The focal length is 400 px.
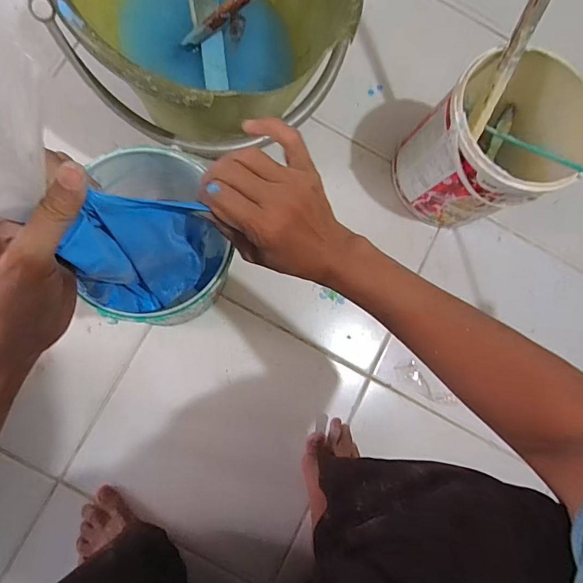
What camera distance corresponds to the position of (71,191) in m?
0.20

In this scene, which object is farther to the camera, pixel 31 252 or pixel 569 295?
pixel 569 295

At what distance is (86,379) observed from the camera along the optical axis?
0.54m

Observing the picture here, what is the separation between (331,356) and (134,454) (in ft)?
1.01

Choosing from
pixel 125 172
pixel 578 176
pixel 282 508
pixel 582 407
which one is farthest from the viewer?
pixel 282 508

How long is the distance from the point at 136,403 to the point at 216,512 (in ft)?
0.60

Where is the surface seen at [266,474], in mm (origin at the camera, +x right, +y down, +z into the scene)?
(-38, 258, 573)

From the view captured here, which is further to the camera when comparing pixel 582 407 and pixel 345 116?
pixel 345 116

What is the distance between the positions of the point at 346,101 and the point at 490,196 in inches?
11.51

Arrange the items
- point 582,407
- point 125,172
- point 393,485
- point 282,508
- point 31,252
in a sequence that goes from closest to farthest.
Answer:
point 31,252 < point 582,407 < point 393,485 < point 125,172 < point 282,508

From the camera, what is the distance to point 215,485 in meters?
0.56

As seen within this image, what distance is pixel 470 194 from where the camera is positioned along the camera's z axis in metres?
0.53

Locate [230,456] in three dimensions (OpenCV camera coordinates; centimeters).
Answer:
(-8.8, 23.3, 57.0)

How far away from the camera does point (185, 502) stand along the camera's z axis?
54.3 centimetres

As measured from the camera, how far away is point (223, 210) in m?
0.26

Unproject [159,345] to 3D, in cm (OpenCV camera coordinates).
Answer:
(-19.0, 7.7, 56.1)

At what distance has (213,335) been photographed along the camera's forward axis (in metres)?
0.58

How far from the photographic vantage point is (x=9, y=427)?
1.653 feet

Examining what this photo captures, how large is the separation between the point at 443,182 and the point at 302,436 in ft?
1.32

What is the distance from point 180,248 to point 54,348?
33.5 cm

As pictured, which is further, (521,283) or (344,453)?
(521,283)

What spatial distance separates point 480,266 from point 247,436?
0.45 metres

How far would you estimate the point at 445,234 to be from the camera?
2.166 ft
